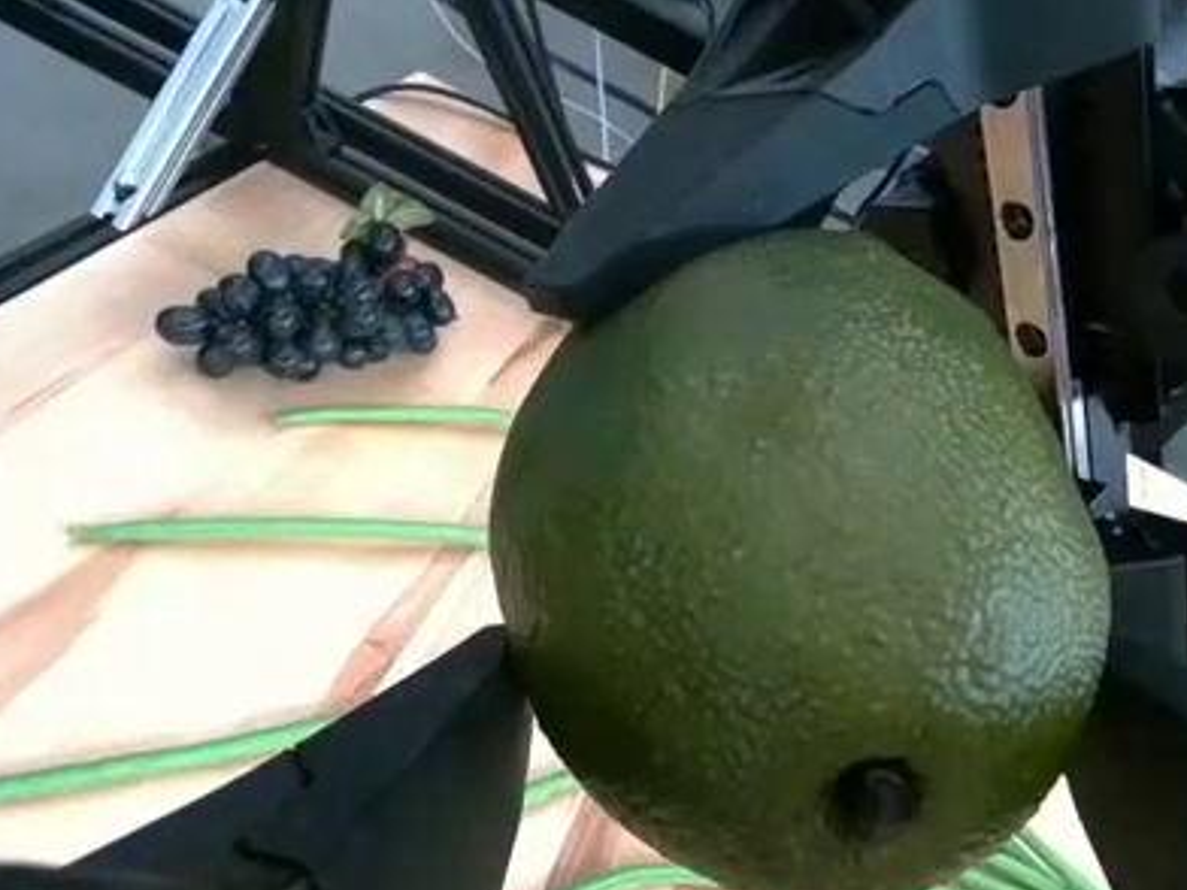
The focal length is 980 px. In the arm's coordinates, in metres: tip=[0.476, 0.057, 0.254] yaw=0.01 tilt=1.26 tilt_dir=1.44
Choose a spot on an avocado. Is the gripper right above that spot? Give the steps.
Avocado: pixel (797, 555)
Where the gripper would land: below the picture
Offset right in the picture ≈ -0.016 m
Offset up in the picture ≈ -0.017 m (measured parallel to the ground, though from here the point appears above the landing spot)
Picture right, in the arm's axes = (cos(yaw), sin(yaw)) = (cos(0.01), sin(0.01)) = (1.000, 0.010)
Picture up, in the arm's axes = (-sin(yaw), cos(yaw)) = (-0.010, 1.000)
Move = offset right · picture right + offset up · picture up = -0.016 · (1.000, 0.010) + (-0.017) · (-0.010, 1.000) = (-0.016, -0.017) m
Goal = tip + move = (0.476, 0.057) + (-0.016, -0.017) = (0.460, 0.040) m
Distance to move = √((-0.016)² + (-0.017)²) = 0.023 m
Lined up (within 0.02 m)? 0.023 ≥ 0.02, so no
